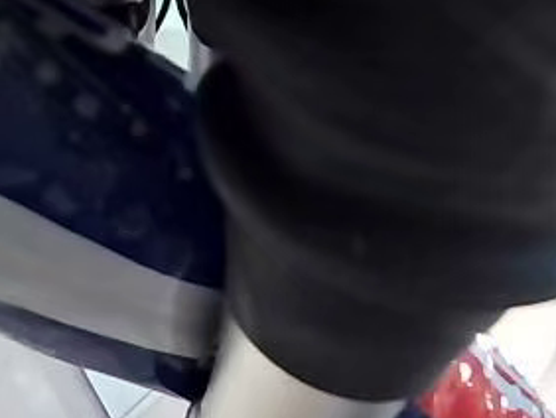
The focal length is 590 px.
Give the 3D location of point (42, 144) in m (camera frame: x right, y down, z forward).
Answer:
(-0.031, -0.008, 0.074)

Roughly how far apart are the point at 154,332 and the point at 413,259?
39 millimetres

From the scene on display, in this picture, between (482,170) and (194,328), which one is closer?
(482,170)

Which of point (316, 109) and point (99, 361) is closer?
point (316, 109)

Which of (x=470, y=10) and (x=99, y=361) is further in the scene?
(x=99, y=361)

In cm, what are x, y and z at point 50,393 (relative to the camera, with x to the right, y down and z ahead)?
(-24.5, 19.9, 61.0)

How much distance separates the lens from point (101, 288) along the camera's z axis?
0.272 ft

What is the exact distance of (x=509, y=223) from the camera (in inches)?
2.79

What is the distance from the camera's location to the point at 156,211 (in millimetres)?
82

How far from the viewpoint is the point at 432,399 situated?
108mm

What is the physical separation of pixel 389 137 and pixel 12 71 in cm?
4.6

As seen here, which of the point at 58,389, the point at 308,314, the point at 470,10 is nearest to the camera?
the point at 470,10

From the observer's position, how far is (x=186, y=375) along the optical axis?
0.310 ft

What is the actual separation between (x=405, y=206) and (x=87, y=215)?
41mm

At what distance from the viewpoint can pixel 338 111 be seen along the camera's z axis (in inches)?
2.44

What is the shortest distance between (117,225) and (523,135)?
0.05 m

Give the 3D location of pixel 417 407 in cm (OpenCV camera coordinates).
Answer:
(2.3, 3.4, 10.5)

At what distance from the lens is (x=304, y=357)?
8.4 cm

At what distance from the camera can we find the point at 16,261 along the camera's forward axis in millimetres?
79

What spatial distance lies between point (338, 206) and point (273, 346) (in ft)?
0.09

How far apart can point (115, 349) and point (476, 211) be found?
0.06m

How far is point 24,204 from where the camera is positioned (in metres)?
0.08

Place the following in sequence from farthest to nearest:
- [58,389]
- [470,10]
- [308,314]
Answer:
[58,389]
[308,314]
[470,10]
